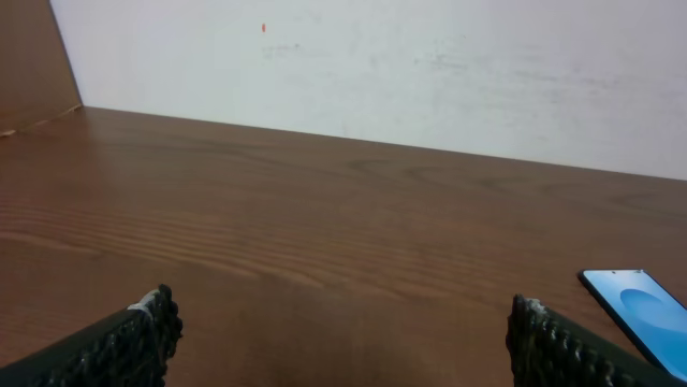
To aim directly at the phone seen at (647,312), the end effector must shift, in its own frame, down.
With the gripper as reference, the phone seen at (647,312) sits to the right.
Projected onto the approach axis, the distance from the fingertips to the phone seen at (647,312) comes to 16.8cm.
